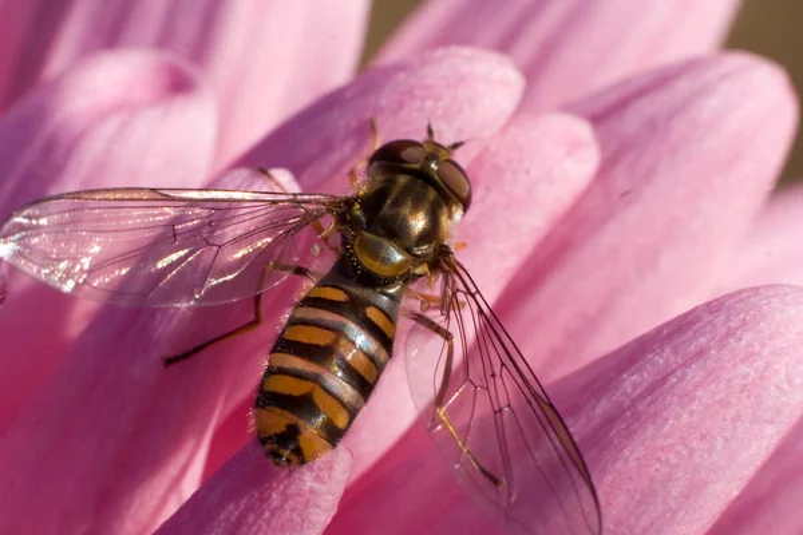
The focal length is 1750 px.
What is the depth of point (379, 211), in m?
0.049
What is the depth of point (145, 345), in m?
0.044
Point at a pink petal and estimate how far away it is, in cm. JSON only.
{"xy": [530, 211], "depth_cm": 4.6}
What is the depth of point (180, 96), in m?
0.048
